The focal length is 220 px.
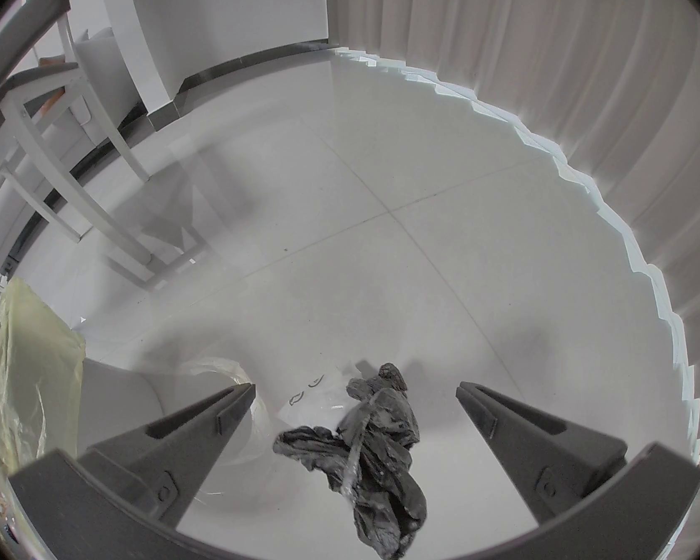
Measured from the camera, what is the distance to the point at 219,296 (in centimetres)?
31.1

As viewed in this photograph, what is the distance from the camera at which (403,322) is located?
288 millimetres

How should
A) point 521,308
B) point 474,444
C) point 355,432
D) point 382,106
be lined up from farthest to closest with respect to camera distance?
point 382,106 → point 521,308 → point 474,444 → point 355,432

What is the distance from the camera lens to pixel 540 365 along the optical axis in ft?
0.81

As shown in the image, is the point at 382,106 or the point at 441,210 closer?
the point at 441,210

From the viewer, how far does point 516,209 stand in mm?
382

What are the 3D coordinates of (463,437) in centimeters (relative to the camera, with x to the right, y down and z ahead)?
(14.3, 20.0, 21.6)

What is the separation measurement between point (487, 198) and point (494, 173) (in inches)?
4.64

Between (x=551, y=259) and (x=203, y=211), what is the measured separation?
0.72 meters

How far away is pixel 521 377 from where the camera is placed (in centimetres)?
24.3

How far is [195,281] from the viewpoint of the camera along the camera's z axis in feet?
1.06

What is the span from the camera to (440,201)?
38.6 centimetres

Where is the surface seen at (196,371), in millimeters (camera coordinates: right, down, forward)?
(-222, 132, 260)

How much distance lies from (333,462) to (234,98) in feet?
4.00

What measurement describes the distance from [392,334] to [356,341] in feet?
0.16

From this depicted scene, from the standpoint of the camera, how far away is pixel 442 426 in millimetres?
225

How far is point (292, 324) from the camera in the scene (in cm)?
29.0

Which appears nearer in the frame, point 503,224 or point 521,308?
point 521,308

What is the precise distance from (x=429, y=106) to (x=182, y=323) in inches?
36.78

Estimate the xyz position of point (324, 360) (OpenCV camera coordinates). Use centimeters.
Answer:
(-3.3, 10.3, 26.8)

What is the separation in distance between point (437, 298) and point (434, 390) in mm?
128

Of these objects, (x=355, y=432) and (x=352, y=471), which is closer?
(x=352, y=471)

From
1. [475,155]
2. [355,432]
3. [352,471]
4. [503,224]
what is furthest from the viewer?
[475,155]
